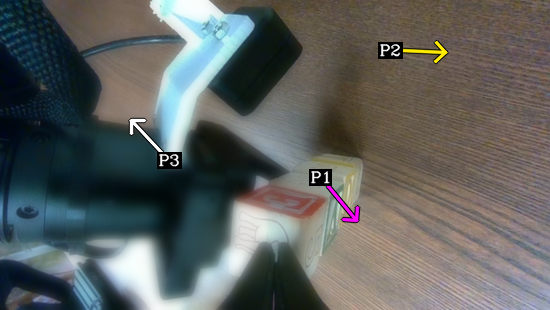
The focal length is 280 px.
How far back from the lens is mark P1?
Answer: ~20.6 centimeters
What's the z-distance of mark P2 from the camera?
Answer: ~16.8 centimeters
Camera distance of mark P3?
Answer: ~37.6 centimeters
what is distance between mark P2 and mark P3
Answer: ~36.3 centimeters
